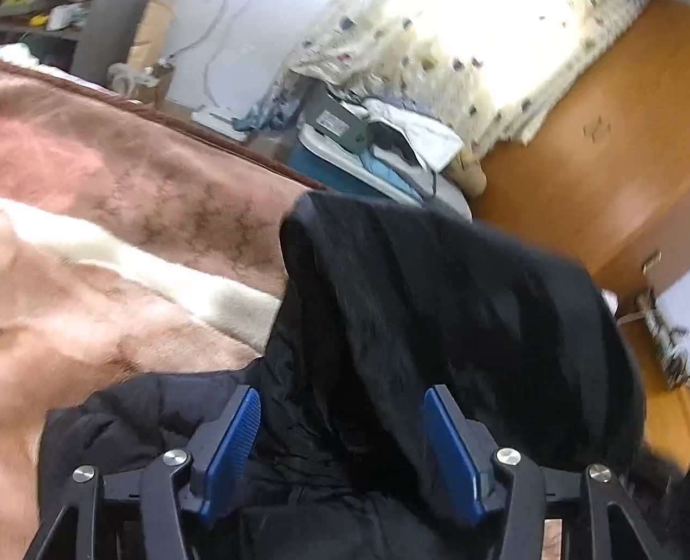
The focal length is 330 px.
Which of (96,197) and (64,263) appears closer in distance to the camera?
(64,263)

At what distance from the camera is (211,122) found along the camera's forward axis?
109.5 cm

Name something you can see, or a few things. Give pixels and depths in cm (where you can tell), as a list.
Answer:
- large black garment (446,304)
- orange wooden cupboard (635,141)
- bright spotted curtain (484,33): 93.8 cm

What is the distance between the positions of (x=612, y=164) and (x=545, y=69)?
0.51 metres

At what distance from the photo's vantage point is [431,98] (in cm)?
117.0

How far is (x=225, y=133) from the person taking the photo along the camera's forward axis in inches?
43.49

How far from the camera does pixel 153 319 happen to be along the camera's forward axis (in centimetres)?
27.2

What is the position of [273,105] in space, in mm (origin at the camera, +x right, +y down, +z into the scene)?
(-262, -649, 1100)

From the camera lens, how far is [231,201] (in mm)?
403

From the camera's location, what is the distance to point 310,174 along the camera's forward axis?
993 millimetres

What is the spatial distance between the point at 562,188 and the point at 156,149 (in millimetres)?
1116

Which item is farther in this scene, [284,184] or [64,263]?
[284,184]

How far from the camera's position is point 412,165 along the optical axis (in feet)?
3.45

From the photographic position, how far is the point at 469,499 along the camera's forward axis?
63 millimetres

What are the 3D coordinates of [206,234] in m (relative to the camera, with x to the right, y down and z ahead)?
(-0.161, -0.055, 0.366)

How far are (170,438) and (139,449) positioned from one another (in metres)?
0.04

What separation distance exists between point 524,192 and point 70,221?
4.086 feet

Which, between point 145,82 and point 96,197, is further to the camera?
point 145,82
